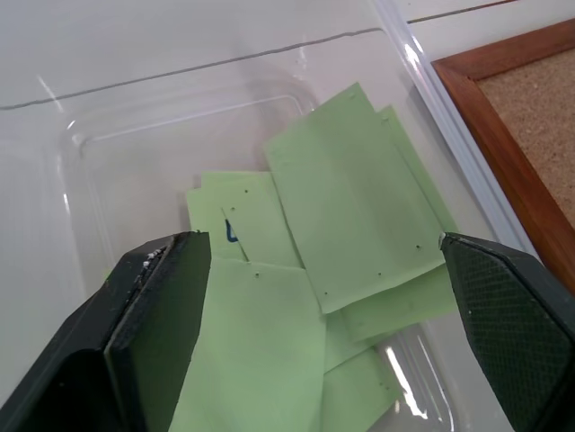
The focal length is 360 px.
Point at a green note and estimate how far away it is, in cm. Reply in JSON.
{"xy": [366, 229], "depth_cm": 14.4}
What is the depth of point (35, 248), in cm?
13.7
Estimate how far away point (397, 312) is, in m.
0.137
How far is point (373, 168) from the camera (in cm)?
14.6
